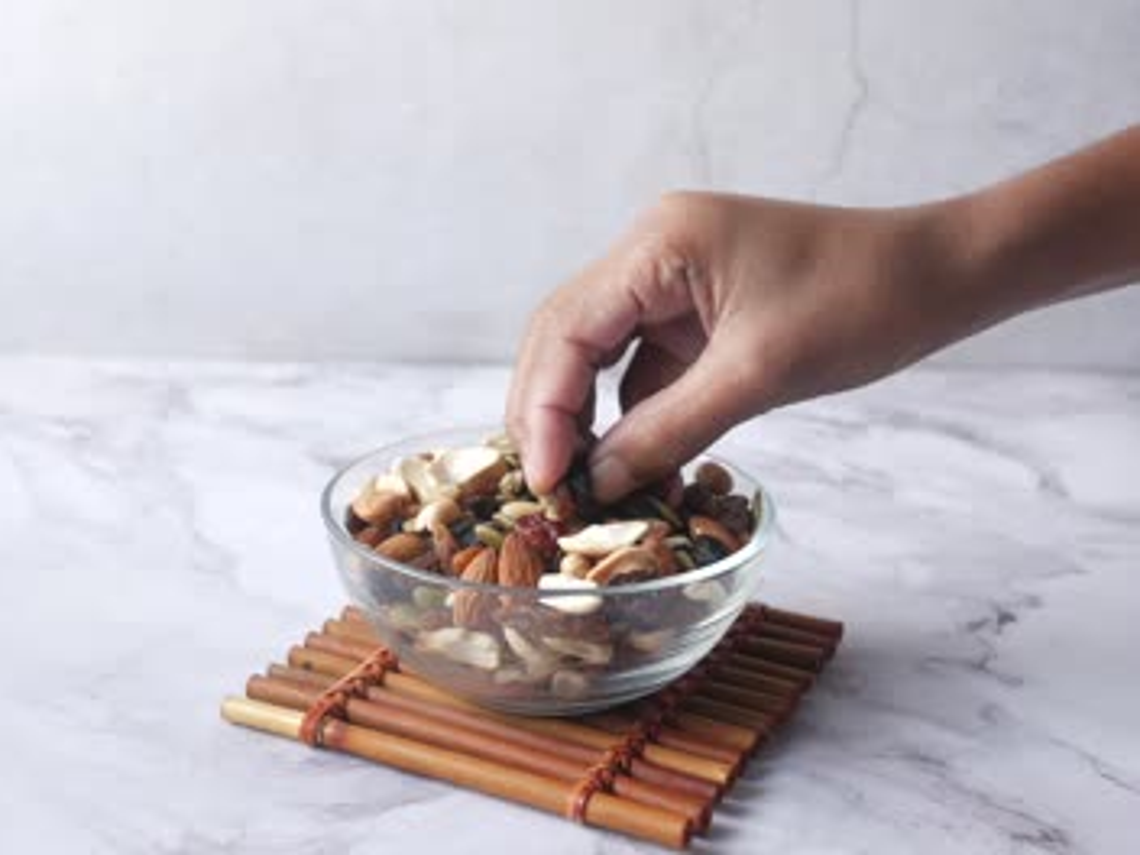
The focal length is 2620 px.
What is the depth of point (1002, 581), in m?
0.937
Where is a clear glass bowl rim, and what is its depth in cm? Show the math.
Position in the image: (519, 591)
Opposite edges: (322, 503), (762, 552)
Apparent size = √((762 - 322)² + (552 - 503)²) = 443 px
Physical size ≈ 13.8 cm
Depth = focal length · physical size / apparent size = 2620 · 13.8 / 443 = 81.6 cm
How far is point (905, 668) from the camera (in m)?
0.867
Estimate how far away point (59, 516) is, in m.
1.013
